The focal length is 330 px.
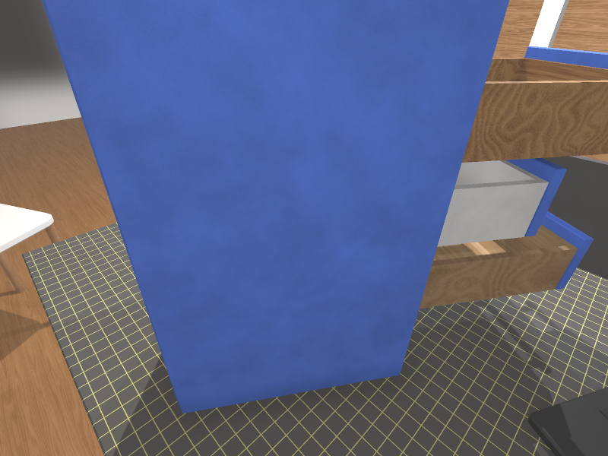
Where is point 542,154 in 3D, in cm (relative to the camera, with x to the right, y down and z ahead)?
(21.8, -6.7, 29.9)

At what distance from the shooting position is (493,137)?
279mm

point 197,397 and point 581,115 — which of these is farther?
point 197,397

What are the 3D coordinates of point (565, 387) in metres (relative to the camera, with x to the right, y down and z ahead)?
(0.329, 0.200, 0.411)

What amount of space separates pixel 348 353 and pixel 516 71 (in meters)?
0.439

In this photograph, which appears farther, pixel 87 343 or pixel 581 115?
pixel 87 343

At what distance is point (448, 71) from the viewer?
0.225m

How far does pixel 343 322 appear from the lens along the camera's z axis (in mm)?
345

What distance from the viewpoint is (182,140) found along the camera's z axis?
0.706ft

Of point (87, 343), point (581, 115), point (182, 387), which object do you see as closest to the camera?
point (581, 115)

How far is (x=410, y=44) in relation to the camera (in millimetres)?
211

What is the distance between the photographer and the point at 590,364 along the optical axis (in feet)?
1.443

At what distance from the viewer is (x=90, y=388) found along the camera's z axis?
1.305ft

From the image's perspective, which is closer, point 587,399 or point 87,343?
point 587,399

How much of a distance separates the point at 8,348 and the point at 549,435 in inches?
64.55

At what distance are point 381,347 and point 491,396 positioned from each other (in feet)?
0.507

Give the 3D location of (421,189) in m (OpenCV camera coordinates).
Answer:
(0.098, -0.032, 0.273)

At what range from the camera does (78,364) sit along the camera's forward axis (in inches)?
16.74

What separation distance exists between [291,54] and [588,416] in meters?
0.488

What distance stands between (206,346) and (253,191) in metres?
0.175

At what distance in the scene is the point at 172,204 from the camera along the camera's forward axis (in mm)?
237

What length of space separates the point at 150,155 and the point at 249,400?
0.307 m

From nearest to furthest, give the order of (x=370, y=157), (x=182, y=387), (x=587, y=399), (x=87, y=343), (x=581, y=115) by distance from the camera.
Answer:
1. (x=370, y=157)
2. (x=581, y=115)
3. (x=182, y=387)
4. (x=587, y=399)
5. (x=87, y=343)
